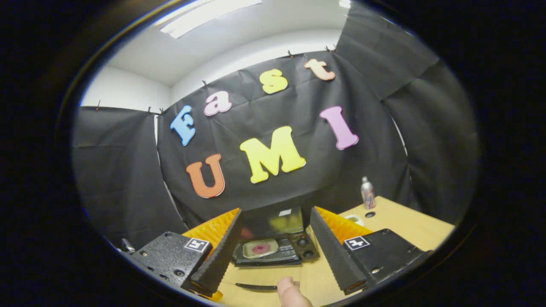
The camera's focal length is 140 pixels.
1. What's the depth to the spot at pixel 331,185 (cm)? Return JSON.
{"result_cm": 72.7}
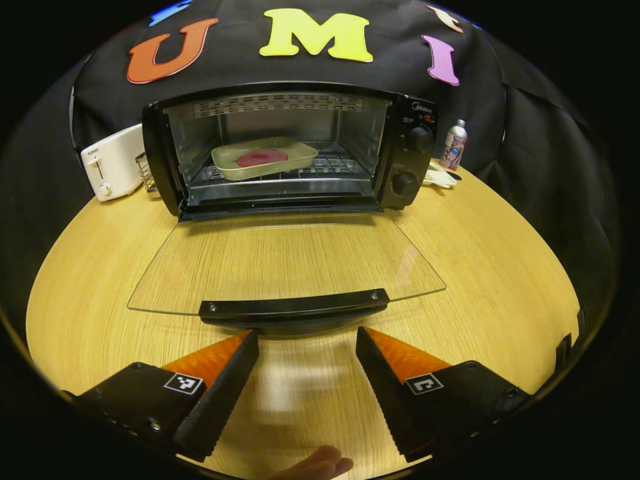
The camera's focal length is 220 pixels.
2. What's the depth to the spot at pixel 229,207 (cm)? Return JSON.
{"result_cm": 24.5}
